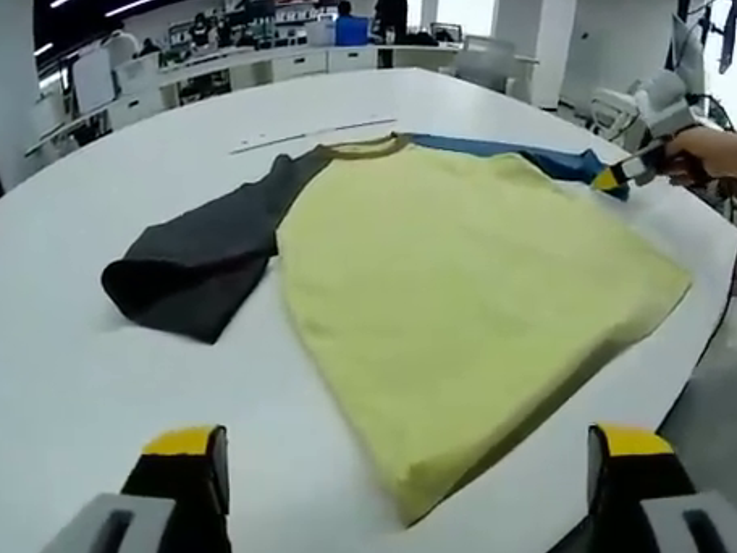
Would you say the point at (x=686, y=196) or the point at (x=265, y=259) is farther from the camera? the point at (x=686, y=196)
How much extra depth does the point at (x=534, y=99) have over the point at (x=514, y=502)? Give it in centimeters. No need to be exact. 347 cm
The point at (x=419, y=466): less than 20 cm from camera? yes
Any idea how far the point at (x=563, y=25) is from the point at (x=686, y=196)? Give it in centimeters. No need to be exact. 445 cm
